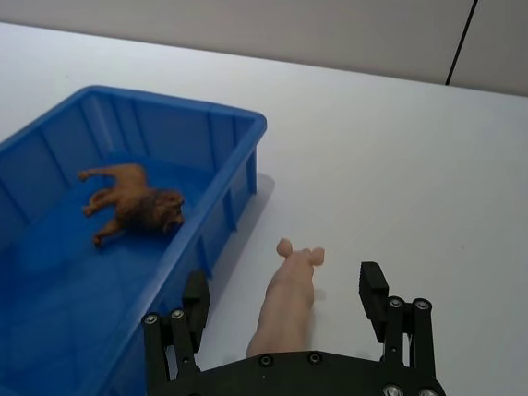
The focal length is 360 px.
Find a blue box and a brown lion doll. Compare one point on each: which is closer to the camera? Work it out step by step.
Blue box: pixel (65, 303), depth ≈ 25.0 cm
Brown lion doll: pixel (144, 207), depth ≈ 27.8 cm
Depths: 25.0 < 27.8
Answer: blue box
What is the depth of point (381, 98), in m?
0.47
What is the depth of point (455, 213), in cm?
32.1
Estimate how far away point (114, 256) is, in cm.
27.9
